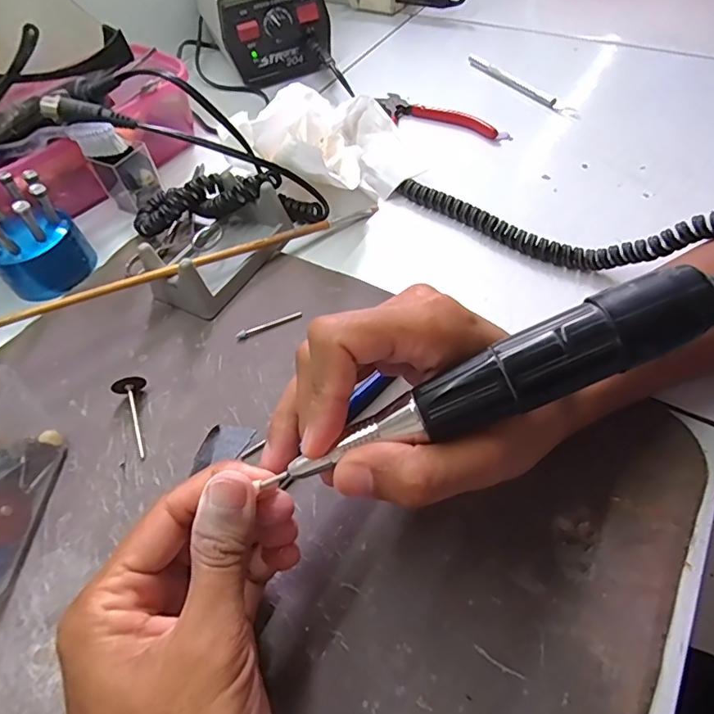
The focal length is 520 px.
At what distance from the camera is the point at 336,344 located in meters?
0.177

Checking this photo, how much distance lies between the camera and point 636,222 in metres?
0.363

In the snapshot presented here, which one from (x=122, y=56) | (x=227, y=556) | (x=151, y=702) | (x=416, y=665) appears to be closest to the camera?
(x=151, y=702)

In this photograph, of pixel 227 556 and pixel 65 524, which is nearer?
pixel 227 556

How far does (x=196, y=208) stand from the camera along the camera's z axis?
1.261 ft

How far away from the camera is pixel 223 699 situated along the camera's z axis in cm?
16.5

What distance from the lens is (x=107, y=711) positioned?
16.6cm

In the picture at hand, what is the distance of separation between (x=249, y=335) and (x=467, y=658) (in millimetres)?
207

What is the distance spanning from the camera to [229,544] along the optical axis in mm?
186

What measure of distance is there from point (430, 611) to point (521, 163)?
0.333 m

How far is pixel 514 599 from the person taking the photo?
227 mm

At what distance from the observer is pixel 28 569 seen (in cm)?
26.3

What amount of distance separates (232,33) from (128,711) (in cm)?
51.1

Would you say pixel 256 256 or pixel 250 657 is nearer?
pixel 250 657

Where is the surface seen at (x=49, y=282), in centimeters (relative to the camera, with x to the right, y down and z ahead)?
(-21.2, -5.3, 37.0)

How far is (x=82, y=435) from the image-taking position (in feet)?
0.994

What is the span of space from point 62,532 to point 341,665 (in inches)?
5.98

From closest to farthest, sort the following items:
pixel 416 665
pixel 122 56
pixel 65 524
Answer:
pixel 416 665 → pixel 65 524 → pixel 122 56

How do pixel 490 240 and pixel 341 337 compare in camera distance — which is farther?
pixel 490 240

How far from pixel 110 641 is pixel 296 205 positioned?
0.962 ft

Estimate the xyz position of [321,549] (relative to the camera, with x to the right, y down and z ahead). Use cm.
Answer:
(-1.6, 8.8, 24.9)

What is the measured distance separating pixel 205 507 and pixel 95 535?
113mm

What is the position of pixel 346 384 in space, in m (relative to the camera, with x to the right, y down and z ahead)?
(-0.003, 0.009, 0.181)
